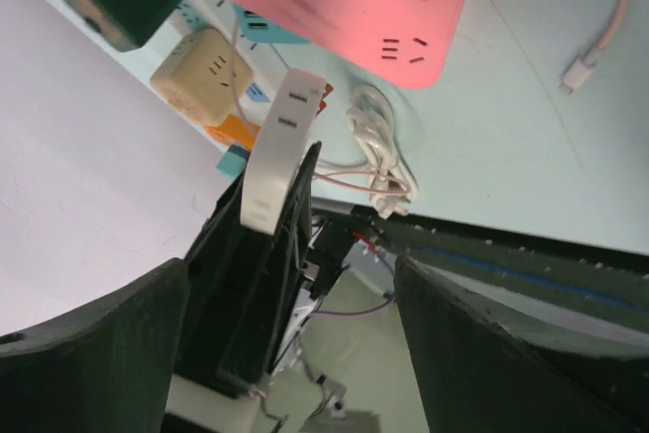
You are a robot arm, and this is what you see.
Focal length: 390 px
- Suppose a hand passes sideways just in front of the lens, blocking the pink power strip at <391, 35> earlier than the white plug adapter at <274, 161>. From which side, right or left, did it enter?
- Right
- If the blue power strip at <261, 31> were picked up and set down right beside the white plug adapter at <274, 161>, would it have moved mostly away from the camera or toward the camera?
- Toward the camera
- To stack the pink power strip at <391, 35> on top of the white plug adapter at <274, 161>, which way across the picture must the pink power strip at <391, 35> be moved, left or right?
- Left
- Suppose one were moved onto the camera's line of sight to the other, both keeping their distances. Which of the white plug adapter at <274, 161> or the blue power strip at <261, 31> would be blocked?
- The blue power strip
